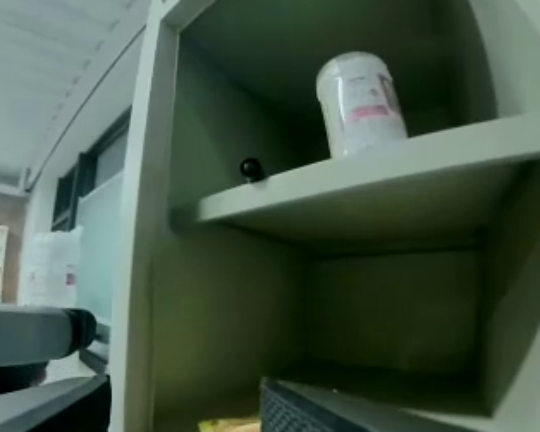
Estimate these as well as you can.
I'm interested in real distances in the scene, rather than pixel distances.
The distance of point (55, 245) from point (327, 23) is about 1.307 meters.
Comparing how far point (55, 245) and point (79, 42) are from the camera, the nearer is point (55, 245).
Weighing point (300, 224) against point (375, 57) for camera distance, the nearer is point (375, 57).
The vector from point (336, 303) to point (79, 42) has a length of 2.352 meters.
Point (336, 303) has a depth from the camera of 0.488 meters.
The distance between the lens and point (40, 200) is 2.665 meters.
